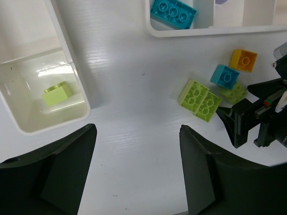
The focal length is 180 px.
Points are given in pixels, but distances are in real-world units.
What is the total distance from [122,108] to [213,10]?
0.191m

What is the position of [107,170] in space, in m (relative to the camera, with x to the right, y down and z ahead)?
(-0.066, 0.115, 0.331)

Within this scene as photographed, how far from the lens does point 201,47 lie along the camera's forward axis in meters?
0.298

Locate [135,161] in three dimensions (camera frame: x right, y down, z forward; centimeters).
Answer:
(-1.5, 10.1, 33.5)

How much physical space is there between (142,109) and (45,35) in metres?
0.185

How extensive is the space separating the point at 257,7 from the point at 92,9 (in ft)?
0.798

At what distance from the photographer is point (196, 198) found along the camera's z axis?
3.66 inches

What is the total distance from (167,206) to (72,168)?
333mm

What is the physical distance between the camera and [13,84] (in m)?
0.241

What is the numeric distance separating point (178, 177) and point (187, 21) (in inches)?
11.11

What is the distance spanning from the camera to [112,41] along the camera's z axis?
0.275 metres

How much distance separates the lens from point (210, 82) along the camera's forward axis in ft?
1.040

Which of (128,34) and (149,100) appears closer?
(128,34)

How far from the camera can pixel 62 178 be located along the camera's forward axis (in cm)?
9.3

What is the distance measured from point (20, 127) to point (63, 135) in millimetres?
77

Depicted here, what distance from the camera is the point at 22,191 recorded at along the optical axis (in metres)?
0.063

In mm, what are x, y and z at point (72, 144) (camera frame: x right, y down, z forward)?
(-41, 22, 104)

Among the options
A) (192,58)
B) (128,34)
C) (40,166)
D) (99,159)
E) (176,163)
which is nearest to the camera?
(40,166)

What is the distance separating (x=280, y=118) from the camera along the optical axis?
205 millimetres

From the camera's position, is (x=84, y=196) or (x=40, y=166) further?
(x=84, y=196)

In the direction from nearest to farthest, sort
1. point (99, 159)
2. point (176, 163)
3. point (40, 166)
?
point (40, 166) < point (99, 159) < point (176, 163)

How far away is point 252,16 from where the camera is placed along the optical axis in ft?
0.912
